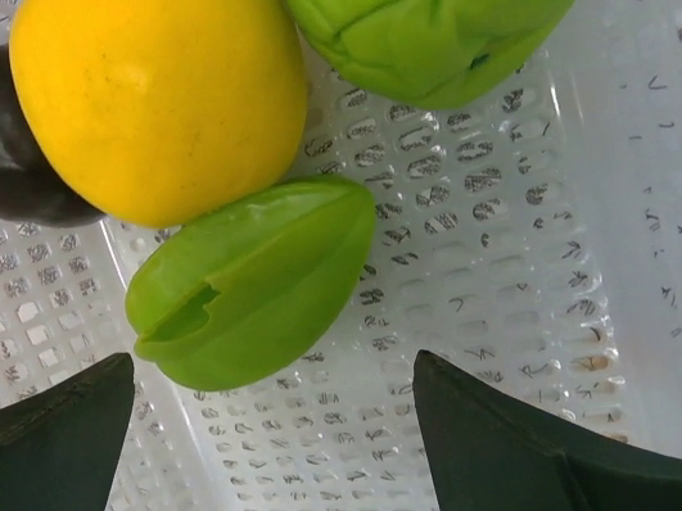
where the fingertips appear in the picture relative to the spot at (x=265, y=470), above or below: above
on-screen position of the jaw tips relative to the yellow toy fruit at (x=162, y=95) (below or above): below
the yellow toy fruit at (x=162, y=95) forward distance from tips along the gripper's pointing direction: 25 millimeters
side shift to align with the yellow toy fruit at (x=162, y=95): left by 24 millimeters
